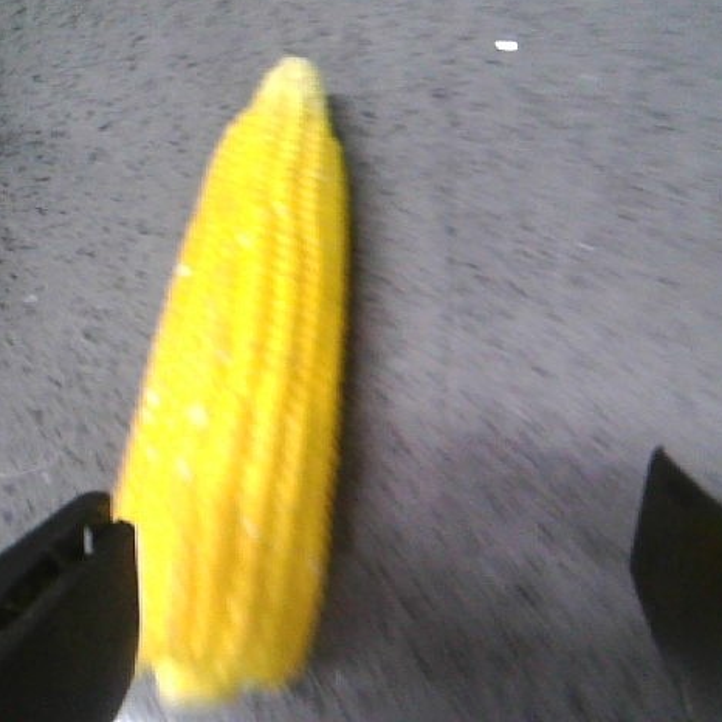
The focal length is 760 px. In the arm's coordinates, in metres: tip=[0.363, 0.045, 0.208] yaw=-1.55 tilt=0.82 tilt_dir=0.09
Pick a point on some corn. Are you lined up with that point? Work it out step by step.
Corn: at (226, 474)
Going straight down, the gripper lands at: (414, 613)
Error right in the picture: about -0.039 m
Error up in the picture: about 0.025 m
Picture right, in the arm's axes = (cos(yaw), sin(yaw)) = (cos(-1.55), sin(-1.55)) = (0.021, -1.000)
Picture up, in the arm's axes = (-sin(yaw), cos(yaw)) = (1.000, 0.021)
Move = error right * picture right + error up * picture up = -0.039 * (0.021, -1.000) + 0.025 * (1.000, 0.021) = (0.024, 0.040) m
Target = tip + move = (0.363, 0.045) + (0.024, 0.040) = (0.387, 0.085) m
Distance to move = sqrt(0.024^2 + 0.040^2) = 0.047 m
Lined up (within 0.02 m)? 0.047 >= 0.02, so no
